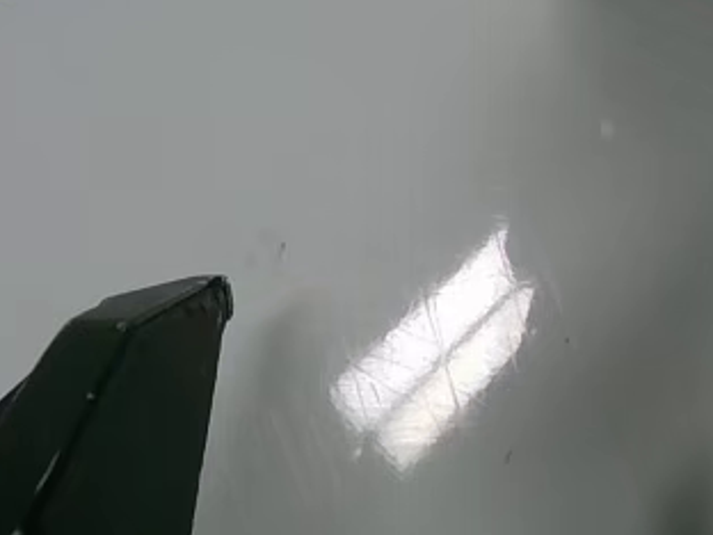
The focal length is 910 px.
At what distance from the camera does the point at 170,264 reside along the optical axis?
0.443 feet

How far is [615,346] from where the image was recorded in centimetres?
13.0

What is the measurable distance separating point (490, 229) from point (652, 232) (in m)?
0.03

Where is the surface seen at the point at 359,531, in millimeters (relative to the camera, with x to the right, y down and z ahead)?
(1, 34, 119)

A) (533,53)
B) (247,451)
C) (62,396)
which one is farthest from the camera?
(533,53)

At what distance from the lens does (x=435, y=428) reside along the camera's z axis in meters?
0.12

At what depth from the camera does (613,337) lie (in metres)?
0.13

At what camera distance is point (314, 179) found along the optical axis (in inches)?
5.59

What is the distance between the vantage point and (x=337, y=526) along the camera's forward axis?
119mm

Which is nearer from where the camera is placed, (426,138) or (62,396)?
(62,396)

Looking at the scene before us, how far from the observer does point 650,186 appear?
0.14 meters

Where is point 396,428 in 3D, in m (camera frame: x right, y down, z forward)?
(0.006, 0.022, 0.125)

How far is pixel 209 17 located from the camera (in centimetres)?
15.5

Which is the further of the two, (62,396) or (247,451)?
(247,451)

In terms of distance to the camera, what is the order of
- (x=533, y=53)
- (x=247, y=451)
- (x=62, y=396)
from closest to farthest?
1. (x=62, y=396)
2. (x=247, y=451)
3. (x=533, y=53)

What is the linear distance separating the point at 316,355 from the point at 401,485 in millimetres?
22

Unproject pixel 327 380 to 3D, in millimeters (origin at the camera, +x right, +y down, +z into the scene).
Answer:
(-4, 16, 128)

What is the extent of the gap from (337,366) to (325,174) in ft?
0.10

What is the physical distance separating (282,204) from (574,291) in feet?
0.15

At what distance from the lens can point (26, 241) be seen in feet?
0.45

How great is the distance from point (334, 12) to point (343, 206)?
0.04m

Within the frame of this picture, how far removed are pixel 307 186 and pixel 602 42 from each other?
6.0 centimetres

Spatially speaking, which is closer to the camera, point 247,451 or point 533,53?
point 247,451
